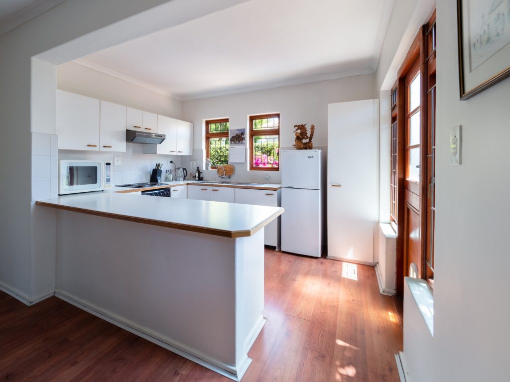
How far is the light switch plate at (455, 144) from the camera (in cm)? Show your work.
Endpoints: (455, 125), (455, 165)
Real span ≈ 12.1 cm
Span in pixels = 165 - 125 = 40 px
Focal length ≈ 250 px
Depth = focal length × real span / span in pixels = 250 × 12.1 / 40 = 75.6 cm
